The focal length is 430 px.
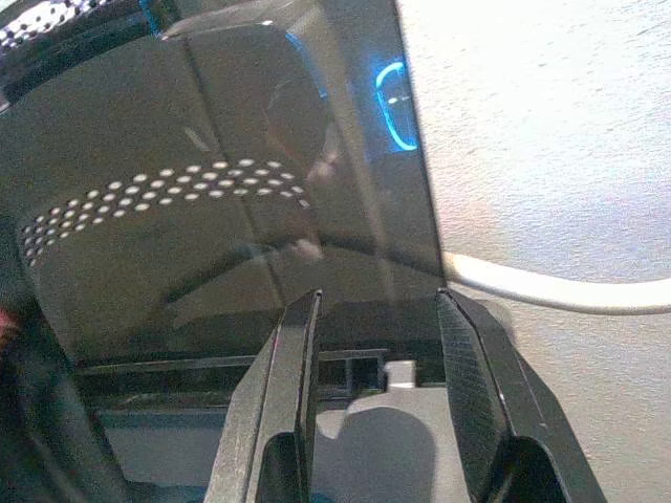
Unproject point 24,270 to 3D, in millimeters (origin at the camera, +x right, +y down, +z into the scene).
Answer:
(-265, 20, 358)

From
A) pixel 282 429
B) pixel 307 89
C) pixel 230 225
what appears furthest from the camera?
pixel 230 225

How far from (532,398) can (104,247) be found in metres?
0.34

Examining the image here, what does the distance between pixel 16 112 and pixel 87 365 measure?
0.23 m

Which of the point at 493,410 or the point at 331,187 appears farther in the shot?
the point at 331,187

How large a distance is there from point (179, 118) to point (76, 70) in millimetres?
72

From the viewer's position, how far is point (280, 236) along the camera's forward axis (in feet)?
0.96

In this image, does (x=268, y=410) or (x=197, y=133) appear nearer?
(x=268, y=410)

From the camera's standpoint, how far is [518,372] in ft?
0.25

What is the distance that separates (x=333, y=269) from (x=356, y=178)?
5.9 centimetres

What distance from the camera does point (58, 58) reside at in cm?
26.5

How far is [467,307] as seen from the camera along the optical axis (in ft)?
0.32

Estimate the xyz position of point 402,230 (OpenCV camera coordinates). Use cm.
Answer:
(3.9, -1.0, 25.5)

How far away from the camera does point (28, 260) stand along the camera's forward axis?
1.159 feet

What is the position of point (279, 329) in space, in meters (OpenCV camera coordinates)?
(-0.012, 0.017, 0.090)

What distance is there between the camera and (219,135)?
0.27m

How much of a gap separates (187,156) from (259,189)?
5.5 cm

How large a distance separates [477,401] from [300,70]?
0.20 m

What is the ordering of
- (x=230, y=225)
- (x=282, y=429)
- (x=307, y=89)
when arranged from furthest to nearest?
(x=230, y=225), (x=307, y=89), (x=282, y=429)

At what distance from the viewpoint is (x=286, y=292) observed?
29.2 cm

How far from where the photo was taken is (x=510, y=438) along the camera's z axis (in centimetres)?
6.7

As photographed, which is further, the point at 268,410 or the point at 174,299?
the point at 174,299

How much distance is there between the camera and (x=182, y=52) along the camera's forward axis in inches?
9.17
